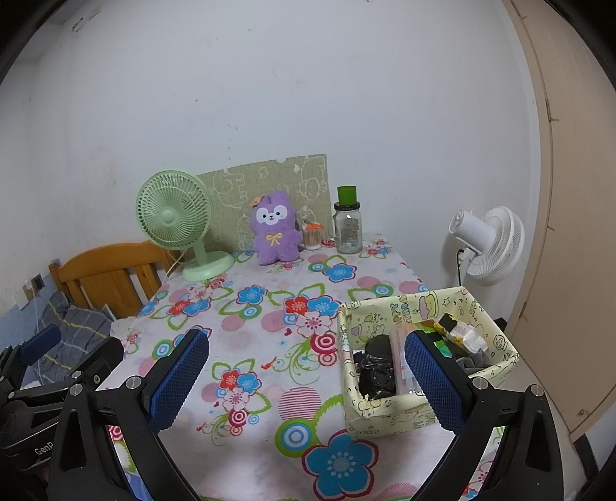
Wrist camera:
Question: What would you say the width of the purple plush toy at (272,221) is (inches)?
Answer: 4.8 inches, roughly.

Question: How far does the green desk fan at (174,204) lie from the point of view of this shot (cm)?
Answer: About 49.5 centimeters.

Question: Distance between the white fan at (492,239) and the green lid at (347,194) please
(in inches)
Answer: Somewhere around 20.1 inches.

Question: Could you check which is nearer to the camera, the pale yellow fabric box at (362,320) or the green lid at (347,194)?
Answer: The closer one is the pale yellow fabric box.

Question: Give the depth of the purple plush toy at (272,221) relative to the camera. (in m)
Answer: It's 0.655 meters away.

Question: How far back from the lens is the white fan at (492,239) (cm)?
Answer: Somewhere near 59.5 centimeters.

